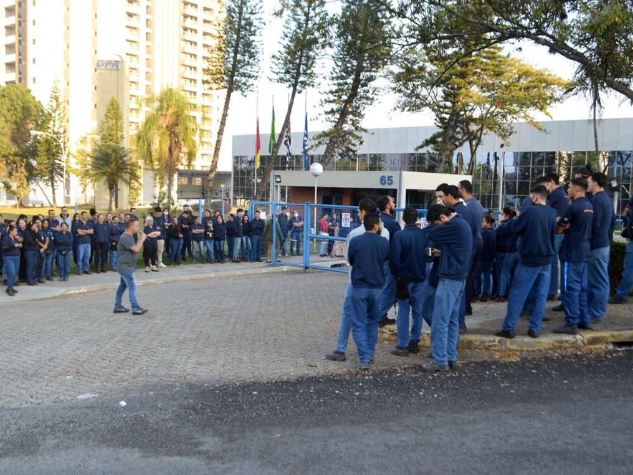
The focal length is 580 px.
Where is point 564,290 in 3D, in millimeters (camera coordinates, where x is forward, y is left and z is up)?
(8194, -3460, -744)

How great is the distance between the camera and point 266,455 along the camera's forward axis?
462 centimetres

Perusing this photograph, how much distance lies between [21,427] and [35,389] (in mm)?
1305

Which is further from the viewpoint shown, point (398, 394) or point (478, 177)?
point (478, 177)

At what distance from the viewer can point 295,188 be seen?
37298mm

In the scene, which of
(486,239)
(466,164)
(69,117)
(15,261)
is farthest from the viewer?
(69,117)

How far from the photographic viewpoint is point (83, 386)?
6572 millimetres

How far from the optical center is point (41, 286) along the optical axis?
49.6 feet

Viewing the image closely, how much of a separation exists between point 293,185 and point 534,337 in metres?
28.4

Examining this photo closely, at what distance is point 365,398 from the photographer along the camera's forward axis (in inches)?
236

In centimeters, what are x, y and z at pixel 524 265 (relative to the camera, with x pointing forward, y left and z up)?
(761, -270, -37)

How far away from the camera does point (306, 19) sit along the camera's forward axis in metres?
26.3

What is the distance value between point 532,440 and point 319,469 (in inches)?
72.8

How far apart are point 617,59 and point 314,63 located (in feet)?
64.3

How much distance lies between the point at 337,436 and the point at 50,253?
524 inches

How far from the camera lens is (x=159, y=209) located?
22.0m

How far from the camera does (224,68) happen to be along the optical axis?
30.1m

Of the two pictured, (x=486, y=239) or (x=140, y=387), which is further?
(x=486, y=239)

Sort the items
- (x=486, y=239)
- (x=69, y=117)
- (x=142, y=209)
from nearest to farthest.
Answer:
(x=486, y=239), (x=142, y=209), (x=69, y=117)

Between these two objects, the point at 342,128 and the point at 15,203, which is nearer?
the point at 342,128

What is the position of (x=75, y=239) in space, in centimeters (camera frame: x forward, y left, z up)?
(1696, 704, -4)

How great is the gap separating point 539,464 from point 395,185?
2621 centimetres

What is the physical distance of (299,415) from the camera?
18.2ft
